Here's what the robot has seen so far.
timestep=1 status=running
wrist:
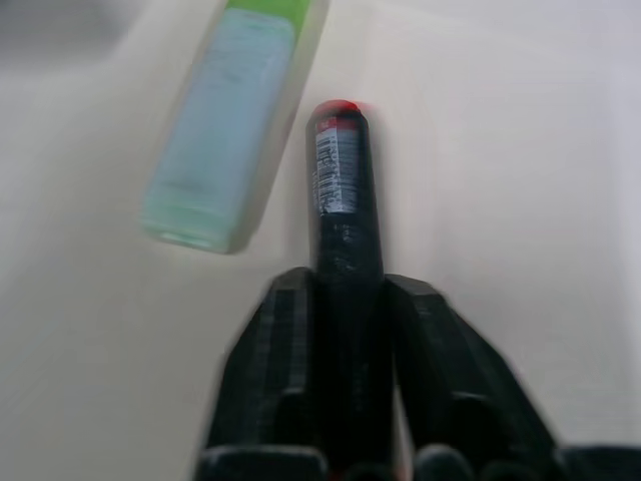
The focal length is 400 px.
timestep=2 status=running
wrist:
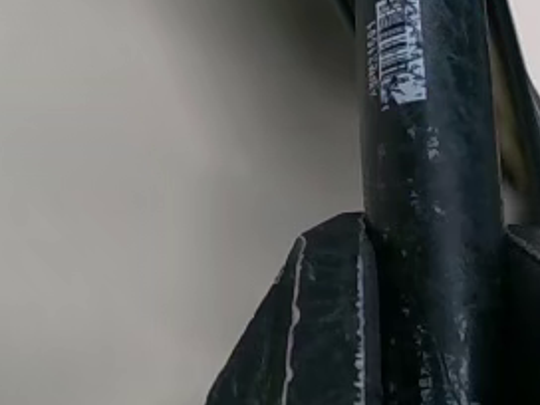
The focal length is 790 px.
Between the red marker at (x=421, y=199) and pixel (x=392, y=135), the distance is 1.0 cm.
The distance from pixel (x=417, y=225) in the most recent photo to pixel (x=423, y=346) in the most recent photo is 1.4 cm.
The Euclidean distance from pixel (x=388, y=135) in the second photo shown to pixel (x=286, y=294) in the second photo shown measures 2.8 cm.
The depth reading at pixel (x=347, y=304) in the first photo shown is 8.7 cm.
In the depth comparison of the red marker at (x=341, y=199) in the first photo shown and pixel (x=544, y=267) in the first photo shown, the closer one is the red marker at (x=341, y=199) in the first photo shown.
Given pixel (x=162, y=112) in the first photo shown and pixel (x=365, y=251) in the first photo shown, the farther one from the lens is pixel (x=162, y=112) in the first photo shown.
